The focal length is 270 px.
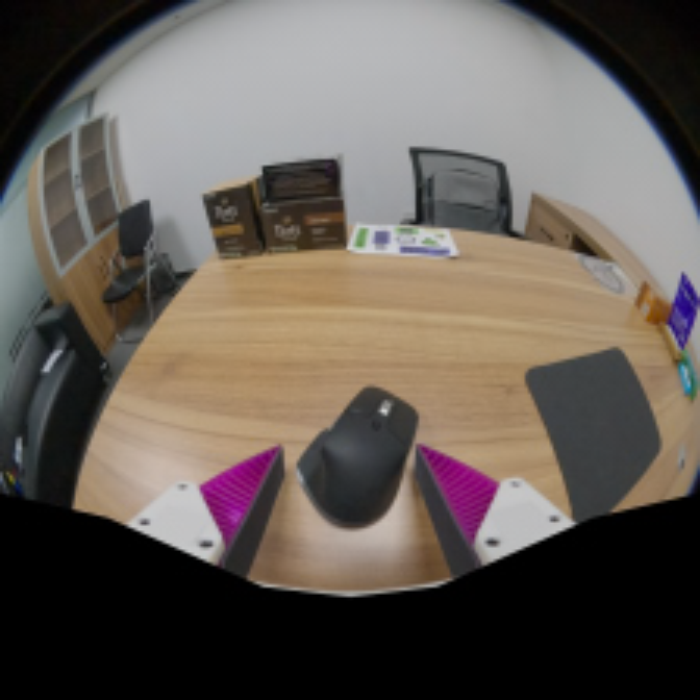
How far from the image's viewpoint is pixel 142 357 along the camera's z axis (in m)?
0.311

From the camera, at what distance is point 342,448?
17.7 cm

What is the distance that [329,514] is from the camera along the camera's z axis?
16.7 centimetres

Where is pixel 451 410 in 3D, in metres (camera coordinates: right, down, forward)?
(0.096, 0.059, 0.243)

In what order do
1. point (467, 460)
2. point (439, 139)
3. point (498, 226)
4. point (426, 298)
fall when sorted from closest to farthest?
point (467, 460), point (426, 298), point (498, 226), point (439, 139)

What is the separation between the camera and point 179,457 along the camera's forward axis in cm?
21.5

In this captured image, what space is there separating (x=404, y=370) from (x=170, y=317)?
0.366 metres

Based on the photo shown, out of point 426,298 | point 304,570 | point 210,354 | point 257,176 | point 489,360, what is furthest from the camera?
point 257,176

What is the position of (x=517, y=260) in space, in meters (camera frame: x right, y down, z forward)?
(0.325, -0.171, 0.442)

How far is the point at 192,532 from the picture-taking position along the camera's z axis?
0.064m

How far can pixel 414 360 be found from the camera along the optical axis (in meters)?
0.288

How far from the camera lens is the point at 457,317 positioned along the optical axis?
13.08 inches

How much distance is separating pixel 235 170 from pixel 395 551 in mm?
1961

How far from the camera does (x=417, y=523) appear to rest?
17.5 cm

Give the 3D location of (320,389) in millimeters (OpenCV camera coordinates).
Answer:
(-30, 40, 270)

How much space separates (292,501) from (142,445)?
18.6 centimetres

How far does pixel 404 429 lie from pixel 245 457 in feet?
0.465

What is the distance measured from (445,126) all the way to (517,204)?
0.678 m

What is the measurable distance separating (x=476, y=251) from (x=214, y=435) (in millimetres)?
514

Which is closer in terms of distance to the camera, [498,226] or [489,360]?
[489,360]

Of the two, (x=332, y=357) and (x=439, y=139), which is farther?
(x=439, y=139)

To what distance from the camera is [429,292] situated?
14.59 inches

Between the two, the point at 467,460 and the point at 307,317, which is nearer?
the point at 467,460
